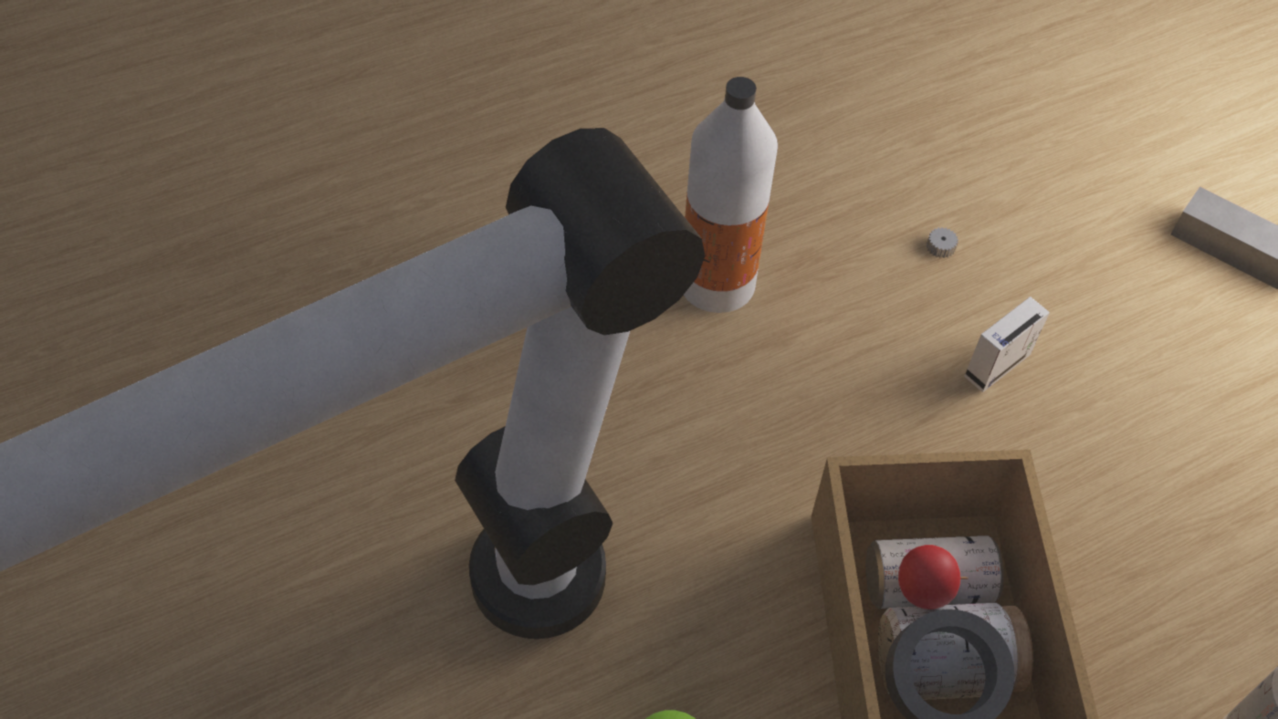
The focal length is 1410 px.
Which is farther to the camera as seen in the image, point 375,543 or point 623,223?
point 375,543

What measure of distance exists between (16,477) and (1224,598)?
3.698 feet

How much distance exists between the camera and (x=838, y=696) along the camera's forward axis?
4.406 feet

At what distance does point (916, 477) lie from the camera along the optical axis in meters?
1.382

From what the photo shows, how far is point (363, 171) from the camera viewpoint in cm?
170.7

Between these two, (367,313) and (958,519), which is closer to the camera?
(367,313)

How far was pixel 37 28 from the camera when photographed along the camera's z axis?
6.007 ft

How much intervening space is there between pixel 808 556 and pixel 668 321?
1.062ft

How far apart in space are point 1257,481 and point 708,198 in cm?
65.8

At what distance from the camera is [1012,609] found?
51.99 inches

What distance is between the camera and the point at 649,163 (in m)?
1.728

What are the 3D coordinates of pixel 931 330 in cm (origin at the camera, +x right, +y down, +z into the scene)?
(33.2, -3.3, 159.6)

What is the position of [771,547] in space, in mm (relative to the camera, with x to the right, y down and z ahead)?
(136, 192, 1435)

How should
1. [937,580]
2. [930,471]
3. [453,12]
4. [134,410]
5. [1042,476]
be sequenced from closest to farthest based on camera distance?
1. [134,410]
2. [937,580]
3. [930,471]
4. [1042,476]
5. [453,12]

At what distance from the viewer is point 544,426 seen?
1.135m

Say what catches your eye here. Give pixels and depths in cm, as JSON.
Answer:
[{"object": "box", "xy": [1006, 344], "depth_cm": 148.8}]

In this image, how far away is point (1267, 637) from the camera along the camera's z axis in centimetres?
139.5

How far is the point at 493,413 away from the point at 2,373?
537 mm
